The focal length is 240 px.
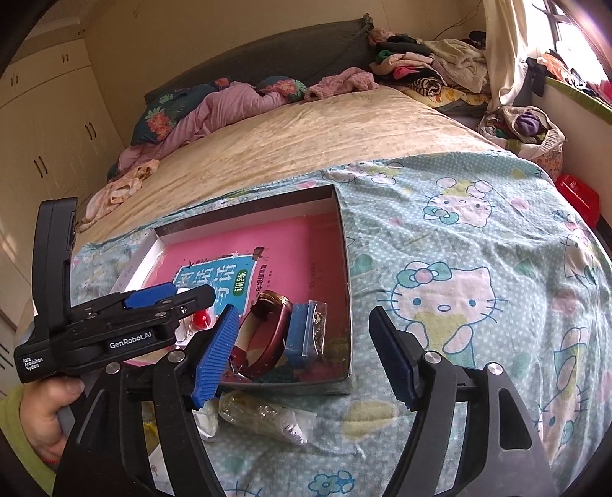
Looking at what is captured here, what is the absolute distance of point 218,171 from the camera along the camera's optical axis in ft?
1.86

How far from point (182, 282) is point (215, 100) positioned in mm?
1351

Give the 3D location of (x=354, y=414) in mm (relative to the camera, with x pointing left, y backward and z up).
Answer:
(-33, -126, -108)

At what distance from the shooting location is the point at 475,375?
0.199 ft

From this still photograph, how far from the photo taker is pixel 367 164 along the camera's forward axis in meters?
0.36

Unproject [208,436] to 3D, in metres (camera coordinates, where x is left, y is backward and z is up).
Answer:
(0.072, -0.124, -0.138)

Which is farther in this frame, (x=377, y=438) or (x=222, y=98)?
(x=222, y=98)

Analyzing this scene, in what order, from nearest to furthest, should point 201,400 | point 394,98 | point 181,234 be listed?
1. point 201,400
2. point 181,234
3. point 394,98

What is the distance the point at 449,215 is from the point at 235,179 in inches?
16.59

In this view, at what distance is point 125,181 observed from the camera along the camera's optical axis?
2.874 ft

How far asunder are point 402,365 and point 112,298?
22.6cm

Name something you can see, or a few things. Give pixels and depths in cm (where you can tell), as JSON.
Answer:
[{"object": "blue strip", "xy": [306, 333], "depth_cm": 14.6}, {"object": "dark red bracelet", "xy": [268, 333]}, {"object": "Hello Kitty sheet", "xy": [459, 287], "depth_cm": 16.5}]

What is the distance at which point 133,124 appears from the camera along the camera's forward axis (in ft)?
6.15

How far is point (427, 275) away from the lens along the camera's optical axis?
0.608 feet

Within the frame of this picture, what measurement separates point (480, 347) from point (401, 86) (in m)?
1.56

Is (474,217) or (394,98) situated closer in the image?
(474,217)

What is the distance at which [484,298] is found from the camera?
15.0 cm

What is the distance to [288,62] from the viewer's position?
139.5cm
